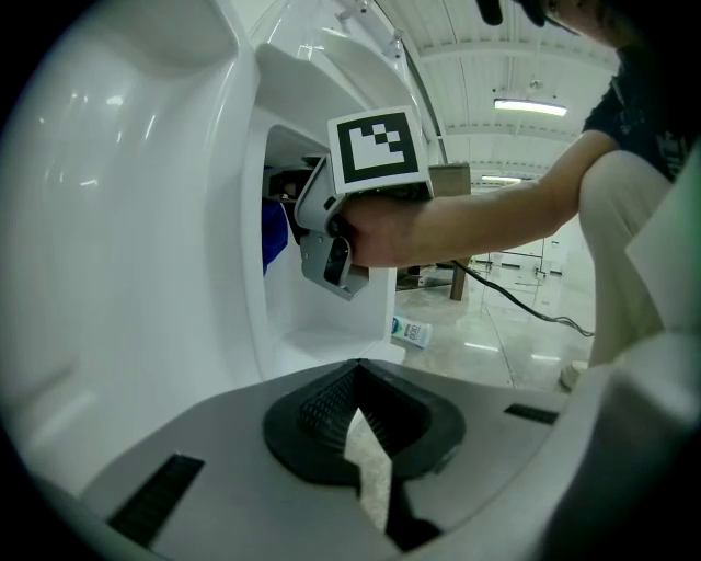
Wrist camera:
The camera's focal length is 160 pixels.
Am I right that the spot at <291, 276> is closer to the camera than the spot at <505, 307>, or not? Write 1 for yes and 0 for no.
1

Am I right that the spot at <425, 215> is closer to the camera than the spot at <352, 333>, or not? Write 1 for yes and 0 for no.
1

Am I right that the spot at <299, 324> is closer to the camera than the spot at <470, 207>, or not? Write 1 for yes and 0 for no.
0

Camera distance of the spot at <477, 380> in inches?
11.0 inches

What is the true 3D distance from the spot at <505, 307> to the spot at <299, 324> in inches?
40.3 inches

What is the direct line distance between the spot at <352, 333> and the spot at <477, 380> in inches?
11.9 inches

